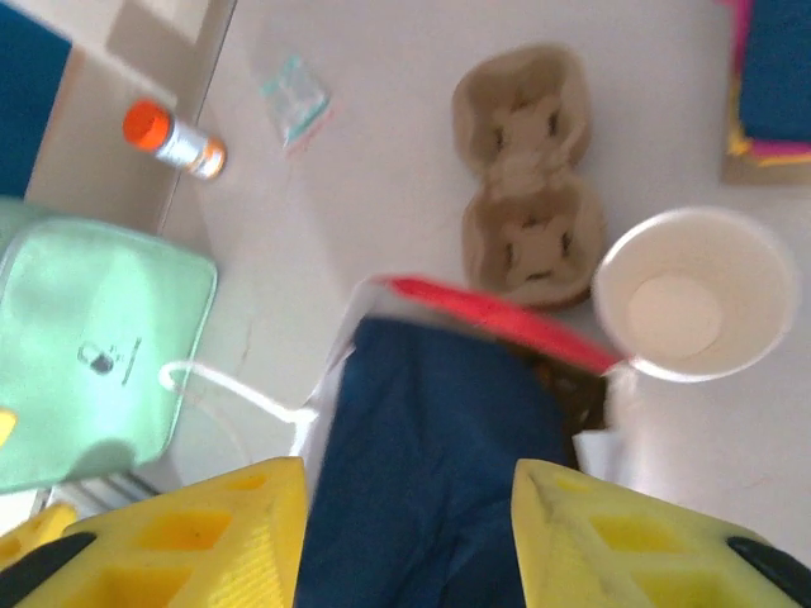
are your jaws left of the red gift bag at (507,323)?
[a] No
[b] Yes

[b] Yes

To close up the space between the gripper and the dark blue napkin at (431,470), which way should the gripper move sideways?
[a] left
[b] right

[b] right

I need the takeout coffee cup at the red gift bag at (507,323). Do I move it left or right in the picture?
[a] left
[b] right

[a] left

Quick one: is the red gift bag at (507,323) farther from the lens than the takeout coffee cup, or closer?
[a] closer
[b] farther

[a] closer

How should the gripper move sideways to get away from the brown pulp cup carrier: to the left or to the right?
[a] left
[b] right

[a] left

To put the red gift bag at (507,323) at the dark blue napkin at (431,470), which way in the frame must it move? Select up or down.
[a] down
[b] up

[a] down

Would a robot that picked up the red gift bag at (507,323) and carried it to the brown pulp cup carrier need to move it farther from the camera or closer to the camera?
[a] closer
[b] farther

[b] farther

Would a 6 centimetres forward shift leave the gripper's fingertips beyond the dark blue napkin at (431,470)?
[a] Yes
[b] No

[b] No

